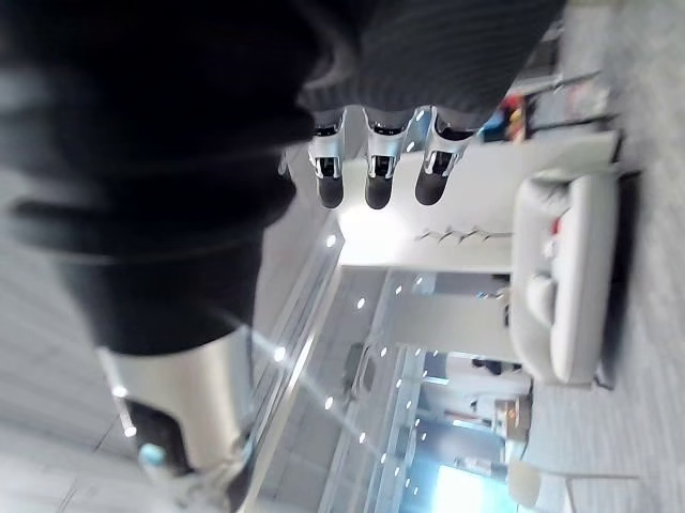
the point at column 236, row 450 distance from viewpoint:
8 centimetres.
viewer distance to the point at column 113, row 251:
5 centimetres.
the point at column 470, row 42 depth estimate:
7 centimetres.
camera depth of the point at column 332, row 152:
15 centimetres.
